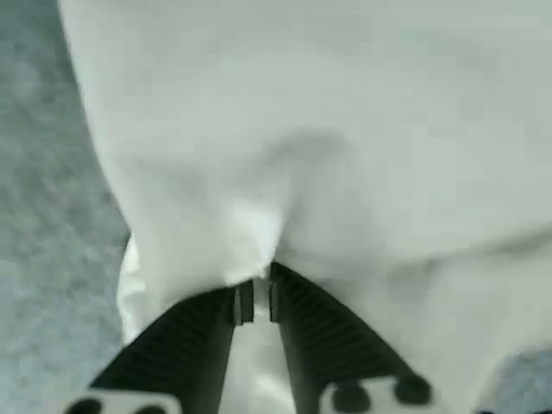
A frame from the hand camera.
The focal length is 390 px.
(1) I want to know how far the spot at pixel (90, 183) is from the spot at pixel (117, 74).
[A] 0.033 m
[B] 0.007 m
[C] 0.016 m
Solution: A
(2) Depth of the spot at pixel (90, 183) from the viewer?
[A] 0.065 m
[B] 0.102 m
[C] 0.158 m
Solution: B
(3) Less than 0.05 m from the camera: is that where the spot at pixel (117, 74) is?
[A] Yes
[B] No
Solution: B
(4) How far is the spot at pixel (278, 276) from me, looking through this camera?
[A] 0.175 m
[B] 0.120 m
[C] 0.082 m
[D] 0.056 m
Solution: B
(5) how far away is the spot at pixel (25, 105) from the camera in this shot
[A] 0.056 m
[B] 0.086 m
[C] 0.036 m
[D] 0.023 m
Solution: B
